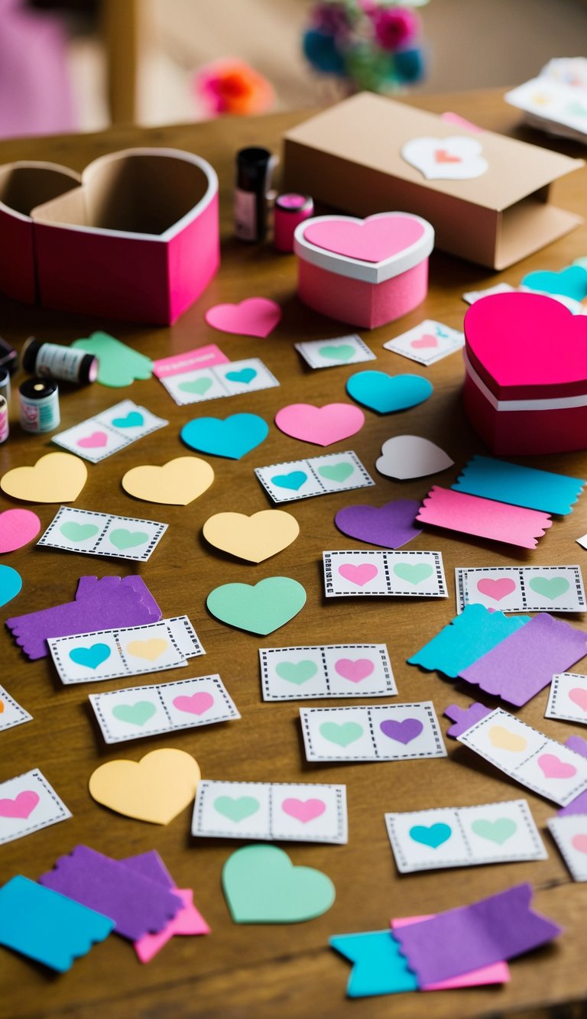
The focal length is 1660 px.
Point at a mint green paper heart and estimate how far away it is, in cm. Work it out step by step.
Position in the image: (274, 887)
Opposite edges: (222, 877), (333, 901)
Size in the image = √((333 - 222)² + (901 - 877)²) = 114 px
Actual size ≈ 5.0 cm
Depth = focal length · actual size / size in the image = 1660 · 5.0 / 114 = 72.8 cm
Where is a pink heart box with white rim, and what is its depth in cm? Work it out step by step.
Position in the image: (364, 266)
Opposite edges: (298, 270), (427, 261)
Size in the image = √((427 - 298)² + (270 - 261)²) = 129 px
Actual size ≈ 8.2 cm
Depth = focal length · actual size / size in the image = 1660 · 8.2 / 129 = 105.5 cm
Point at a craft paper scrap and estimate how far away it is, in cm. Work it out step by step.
Position in the image: (475, 935)
Opposite edges: (406, 957), (550, 920)
Size in the image = √((550 - 406)² + (957 - 920)²) = 149 px
Actual size ≈ 6.4 cm
Depth = focal length · actual size / size in the image = 1660 · 6.4 / 149 = 71.3 cm
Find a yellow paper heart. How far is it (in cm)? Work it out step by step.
Position in the image: (148, 786)
Opposite edges: (90, 791), (199, 780)
Size in the image = √((199 - 90)² + (791 - 780)²) = 110 px
Actual size ≈ 5.1 cm
Depth = focal length · actual size / size in the image = 1660 · 5.1 / 110 = 77.0 cm
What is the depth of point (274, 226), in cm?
115.9
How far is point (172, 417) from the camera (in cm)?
98.5
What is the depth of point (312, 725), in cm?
79.9
